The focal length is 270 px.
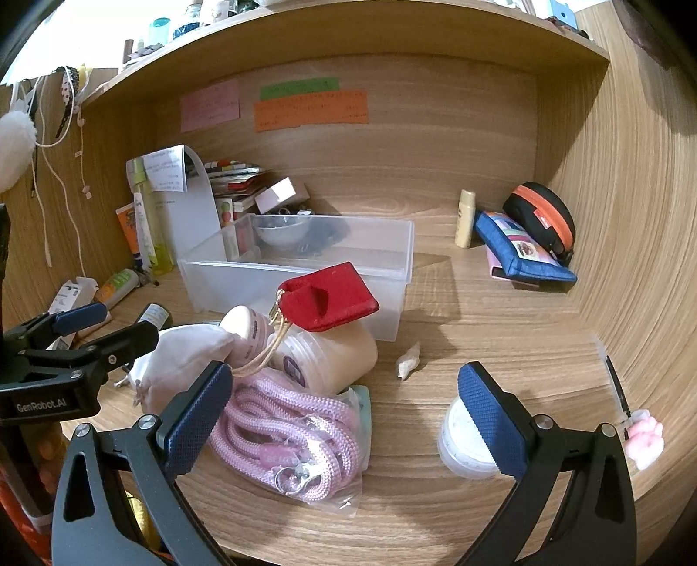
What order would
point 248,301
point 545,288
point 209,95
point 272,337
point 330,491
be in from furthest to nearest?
point 209,95 > point 545,288 > point 248,301 > point 272,337 > point 330,491

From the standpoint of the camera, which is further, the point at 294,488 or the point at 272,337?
the point at 272,337

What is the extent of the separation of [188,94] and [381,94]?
0.391 meters

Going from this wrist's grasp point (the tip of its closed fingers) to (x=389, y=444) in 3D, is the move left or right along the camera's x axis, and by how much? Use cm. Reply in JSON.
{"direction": "right", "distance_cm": 3.2}

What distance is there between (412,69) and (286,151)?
0.272 m

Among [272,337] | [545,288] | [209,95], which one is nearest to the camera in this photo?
[272,337]

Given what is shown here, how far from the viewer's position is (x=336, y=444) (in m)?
0.133

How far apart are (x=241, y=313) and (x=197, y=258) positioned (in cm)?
14.2

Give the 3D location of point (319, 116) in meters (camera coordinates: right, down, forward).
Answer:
(-0.042, -0.301, 0.397)

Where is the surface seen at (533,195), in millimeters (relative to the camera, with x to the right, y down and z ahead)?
(281, -140, 309)

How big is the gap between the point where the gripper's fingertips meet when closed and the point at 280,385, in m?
0.057

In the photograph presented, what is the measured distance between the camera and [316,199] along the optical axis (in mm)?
480

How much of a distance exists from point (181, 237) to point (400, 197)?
40.4 centimetres

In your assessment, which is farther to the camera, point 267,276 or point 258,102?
point 258,102

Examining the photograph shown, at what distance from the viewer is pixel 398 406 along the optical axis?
0.196 metres

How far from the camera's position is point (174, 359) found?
0.152 m

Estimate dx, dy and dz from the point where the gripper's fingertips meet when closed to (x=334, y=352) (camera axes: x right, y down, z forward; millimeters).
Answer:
(-8, 5, 47)

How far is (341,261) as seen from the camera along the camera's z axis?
40.1 centimetres

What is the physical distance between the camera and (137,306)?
1.075 feet

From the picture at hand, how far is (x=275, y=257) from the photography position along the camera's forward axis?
0.426 meters

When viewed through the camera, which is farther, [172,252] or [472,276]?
[172,252]

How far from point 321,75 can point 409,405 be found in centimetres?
49.6

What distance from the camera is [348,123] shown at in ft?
1.311

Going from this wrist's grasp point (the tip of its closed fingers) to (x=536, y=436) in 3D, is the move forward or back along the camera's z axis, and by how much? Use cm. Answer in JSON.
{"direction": "back", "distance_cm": 7.4}

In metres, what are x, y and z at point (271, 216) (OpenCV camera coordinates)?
(-0.110, -0.111, 0.387)

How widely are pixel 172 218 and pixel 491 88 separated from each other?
61.1cm

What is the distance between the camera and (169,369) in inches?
5.82
